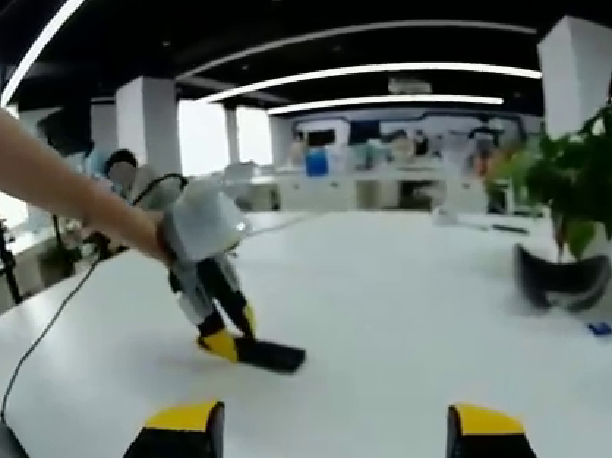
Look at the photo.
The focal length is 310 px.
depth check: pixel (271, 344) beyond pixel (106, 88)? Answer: No
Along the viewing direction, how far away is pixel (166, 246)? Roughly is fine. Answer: 12 inches
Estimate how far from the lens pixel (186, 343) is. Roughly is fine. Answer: 15 inches
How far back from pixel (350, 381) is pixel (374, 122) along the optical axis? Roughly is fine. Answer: 181 inches
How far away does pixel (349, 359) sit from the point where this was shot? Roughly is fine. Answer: 13 inches
